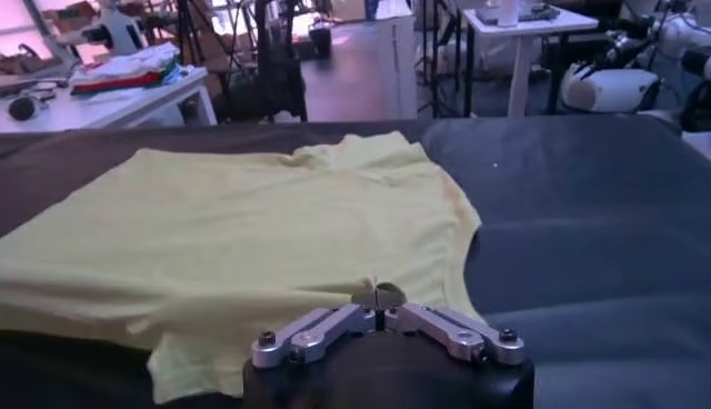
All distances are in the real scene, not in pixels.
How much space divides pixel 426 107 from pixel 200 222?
2733 mm

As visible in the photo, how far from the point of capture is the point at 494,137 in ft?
1.85

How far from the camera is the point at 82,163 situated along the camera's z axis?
0.66 metres

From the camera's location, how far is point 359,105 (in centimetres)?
322.6

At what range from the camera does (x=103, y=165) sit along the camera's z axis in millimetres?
649

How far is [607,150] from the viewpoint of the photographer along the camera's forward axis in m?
0.49

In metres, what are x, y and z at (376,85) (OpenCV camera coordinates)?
(0.188, -1.241, 3.638)

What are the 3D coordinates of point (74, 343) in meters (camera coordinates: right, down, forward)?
(-0.251, 0.119, 0.322)

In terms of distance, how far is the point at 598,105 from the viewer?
2.36 metres

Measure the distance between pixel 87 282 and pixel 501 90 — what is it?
128.64 inches

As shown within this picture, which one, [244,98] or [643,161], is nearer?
[643,161]

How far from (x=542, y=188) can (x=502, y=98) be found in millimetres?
2774

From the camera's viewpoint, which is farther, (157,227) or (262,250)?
(157,227)

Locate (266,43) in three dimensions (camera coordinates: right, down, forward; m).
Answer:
(-0.465, -0.846, 1.859)

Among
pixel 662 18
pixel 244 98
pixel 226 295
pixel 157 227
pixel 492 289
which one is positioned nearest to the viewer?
pixel 226 295

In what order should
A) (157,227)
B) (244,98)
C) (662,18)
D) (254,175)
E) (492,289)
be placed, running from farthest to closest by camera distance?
(244,98), (662,18), (254,175), (157,227), (492,289)

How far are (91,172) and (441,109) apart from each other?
234.2 cm

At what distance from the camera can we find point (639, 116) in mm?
570

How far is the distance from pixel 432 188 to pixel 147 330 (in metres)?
0.34

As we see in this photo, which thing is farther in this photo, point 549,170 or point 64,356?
point 549,170

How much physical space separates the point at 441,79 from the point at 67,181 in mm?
3386

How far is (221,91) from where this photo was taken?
1.94 metres

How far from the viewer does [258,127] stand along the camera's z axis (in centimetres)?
71.4
